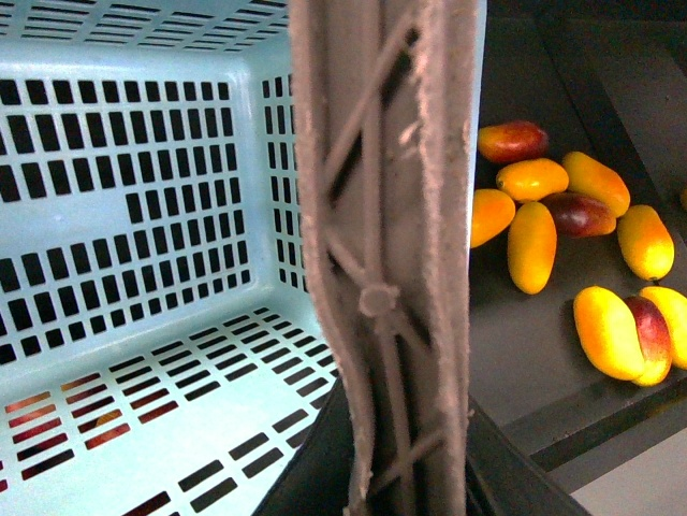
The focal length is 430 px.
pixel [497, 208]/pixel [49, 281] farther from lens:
pixel [497, 208]
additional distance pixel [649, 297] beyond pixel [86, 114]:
0.323 metres
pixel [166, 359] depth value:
0.309 metres
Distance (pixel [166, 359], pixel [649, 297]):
0.624 metres
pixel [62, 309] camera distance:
0.291 metres
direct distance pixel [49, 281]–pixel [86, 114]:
0.112 metres
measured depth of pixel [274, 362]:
0.303 metres
